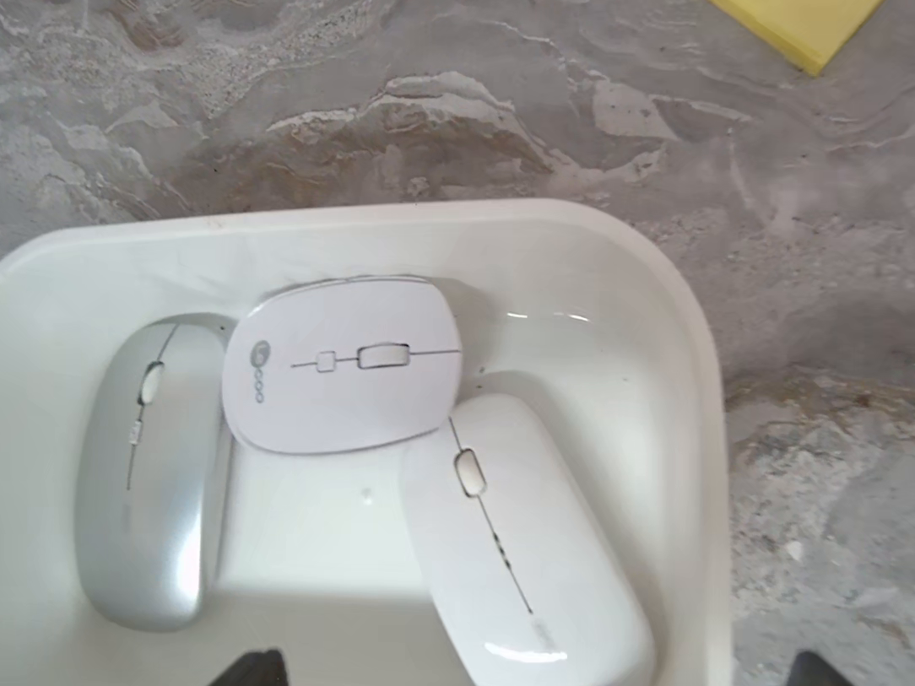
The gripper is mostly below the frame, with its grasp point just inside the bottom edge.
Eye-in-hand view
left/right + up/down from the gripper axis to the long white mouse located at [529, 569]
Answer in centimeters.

0.3 centimeters to the left, 4.8 centimeters down

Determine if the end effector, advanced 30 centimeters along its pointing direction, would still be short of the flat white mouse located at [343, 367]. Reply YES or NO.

NO

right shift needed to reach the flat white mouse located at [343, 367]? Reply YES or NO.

NO

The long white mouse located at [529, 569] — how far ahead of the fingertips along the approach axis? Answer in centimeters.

7.0 centimeters

